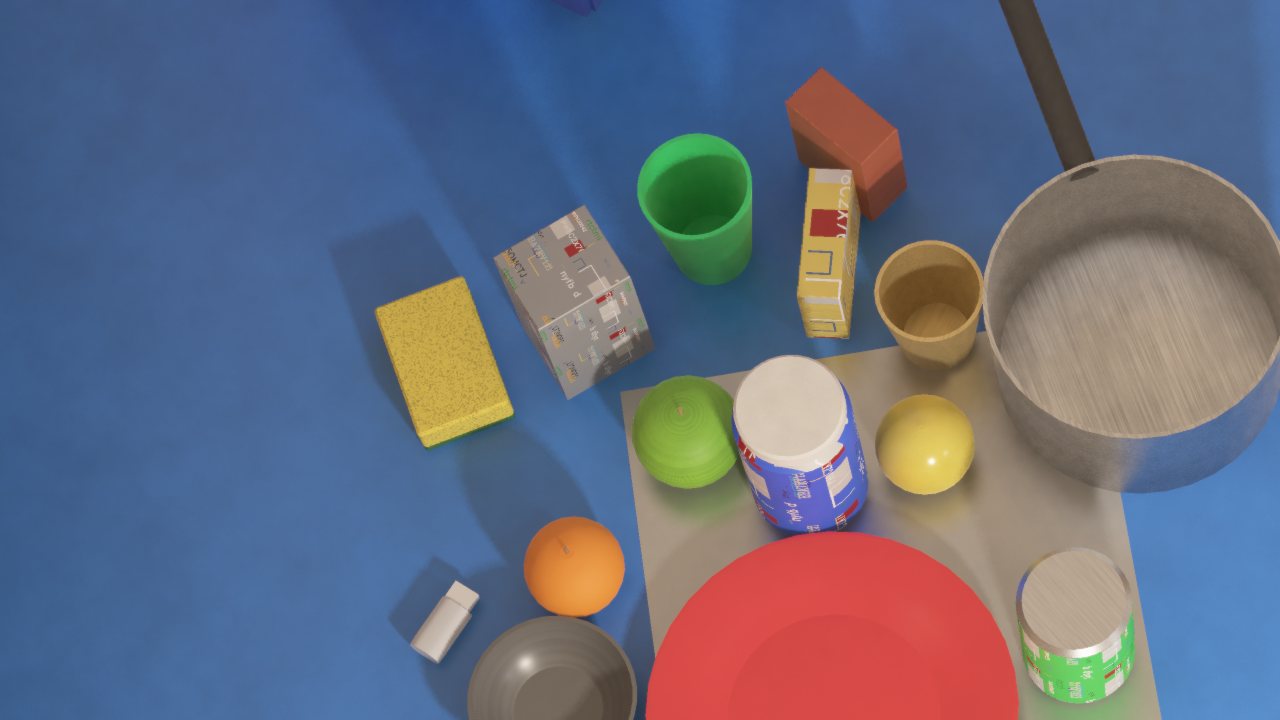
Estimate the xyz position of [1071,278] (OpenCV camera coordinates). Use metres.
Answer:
(0.295, -0.056, 2.719)

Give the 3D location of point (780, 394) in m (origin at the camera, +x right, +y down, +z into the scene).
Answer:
(0.090, 0.022, 2.556)

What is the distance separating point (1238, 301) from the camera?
2.697 metres

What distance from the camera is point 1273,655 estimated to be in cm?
260.8

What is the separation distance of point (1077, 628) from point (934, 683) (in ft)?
0.472

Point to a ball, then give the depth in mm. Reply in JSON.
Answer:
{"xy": [924, 444], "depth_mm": 2625}

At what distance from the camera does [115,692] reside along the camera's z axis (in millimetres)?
2707

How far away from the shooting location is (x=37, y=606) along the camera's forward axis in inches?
107.77

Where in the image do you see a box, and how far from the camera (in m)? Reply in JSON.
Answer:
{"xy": [575, 301], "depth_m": 2.624}

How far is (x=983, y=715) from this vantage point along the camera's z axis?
2.605 meters

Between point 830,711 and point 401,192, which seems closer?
point 830,711

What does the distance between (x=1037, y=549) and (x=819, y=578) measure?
14.7 centimetres

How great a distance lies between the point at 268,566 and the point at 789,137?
472 millimetres

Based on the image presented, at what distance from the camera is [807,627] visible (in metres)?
2.653

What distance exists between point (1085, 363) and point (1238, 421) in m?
0.142

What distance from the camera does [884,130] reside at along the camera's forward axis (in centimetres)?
267.5

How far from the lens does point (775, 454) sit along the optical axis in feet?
8.337
